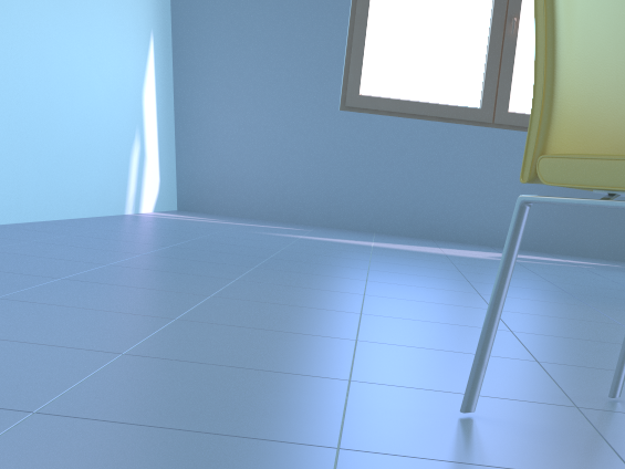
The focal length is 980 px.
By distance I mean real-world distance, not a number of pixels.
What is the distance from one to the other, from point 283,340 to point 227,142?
4266mm

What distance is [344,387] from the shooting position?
1457 millimetres

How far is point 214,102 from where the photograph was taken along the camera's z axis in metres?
5.98

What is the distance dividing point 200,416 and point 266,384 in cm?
23

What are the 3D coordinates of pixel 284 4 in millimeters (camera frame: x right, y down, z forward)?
(-163, -1376, 5922)

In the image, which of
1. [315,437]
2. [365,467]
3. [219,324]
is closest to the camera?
[365,467]

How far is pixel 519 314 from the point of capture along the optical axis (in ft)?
8.54

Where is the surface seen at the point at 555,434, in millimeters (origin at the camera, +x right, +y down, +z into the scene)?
(327, 269, 1301)

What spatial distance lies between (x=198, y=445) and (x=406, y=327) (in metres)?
1.10

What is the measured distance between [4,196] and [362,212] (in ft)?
8.92

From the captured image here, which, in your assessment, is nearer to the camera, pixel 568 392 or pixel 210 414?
pixel 210 414

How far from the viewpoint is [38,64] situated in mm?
3784

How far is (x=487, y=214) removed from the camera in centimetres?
590

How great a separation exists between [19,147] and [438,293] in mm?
1735

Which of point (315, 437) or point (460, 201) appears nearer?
point (315, 437)

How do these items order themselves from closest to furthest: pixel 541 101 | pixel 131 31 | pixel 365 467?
pixel 365 467 < pixel 541 101 < pixel 131 31

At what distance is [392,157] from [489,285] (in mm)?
2668

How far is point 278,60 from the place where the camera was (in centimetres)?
594

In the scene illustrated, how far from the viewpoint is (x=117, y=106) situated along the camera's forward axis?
187 inches

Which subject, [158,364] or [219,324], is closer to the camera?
[158,364]

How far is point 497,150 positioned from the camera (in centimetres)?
587

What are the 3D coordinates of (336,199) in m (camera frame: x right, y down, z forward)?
(0.15, -0.21, 5.96)

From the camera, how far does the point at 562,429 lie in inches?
52.4
